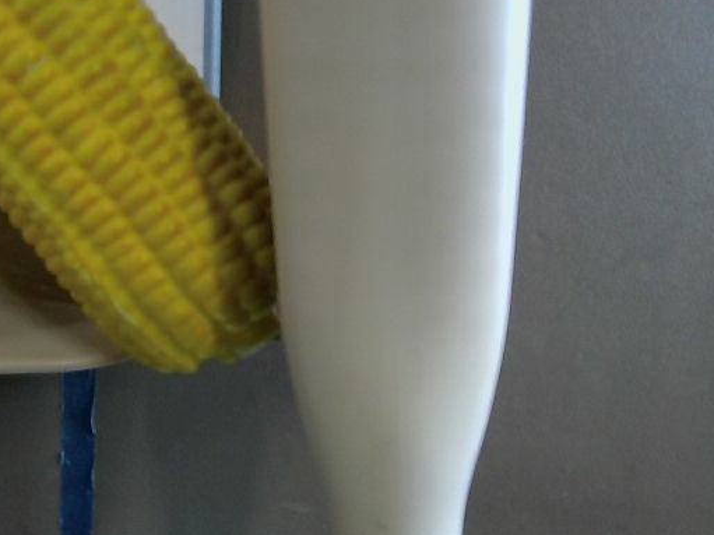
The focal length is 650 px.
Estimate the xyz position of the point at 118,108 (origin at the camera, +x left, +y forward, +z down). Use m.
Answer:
(0.041, 0.110, -0.027)

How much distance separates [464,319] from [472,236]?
0.044 ft

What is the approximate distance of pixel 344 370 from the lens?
10.7 centimetres

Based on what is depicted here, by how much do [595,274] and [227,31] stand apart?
136 millimetres

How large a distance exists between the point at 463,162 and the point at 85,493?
0.165 meters

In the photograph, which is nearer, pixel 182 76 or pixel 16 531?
pixel 182 76

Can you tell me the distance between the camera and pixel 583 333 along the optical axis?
8.61 inches

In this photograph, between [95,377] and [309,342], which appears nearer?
[309,342]

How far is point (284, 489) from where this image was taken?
211 millimetres

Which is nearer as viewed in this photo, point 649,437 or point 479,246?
point 479,246

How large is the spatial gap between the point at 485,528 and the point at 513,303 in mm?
84

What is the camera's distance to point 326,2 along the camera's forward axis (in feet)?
0.324

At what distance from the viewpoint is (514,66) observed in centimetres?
10.4

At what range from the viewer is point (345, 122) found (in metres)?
0.101

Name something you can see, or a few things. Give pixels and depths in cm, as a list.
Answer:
- corn [85, 157]: 10.8 cm

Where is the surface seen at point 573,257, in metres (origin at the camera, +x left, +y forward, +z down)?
(-0.069, 0.211, -0.003)

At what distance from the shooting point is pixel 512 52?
10.3 cm

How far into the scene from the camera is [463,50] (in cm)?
9.8
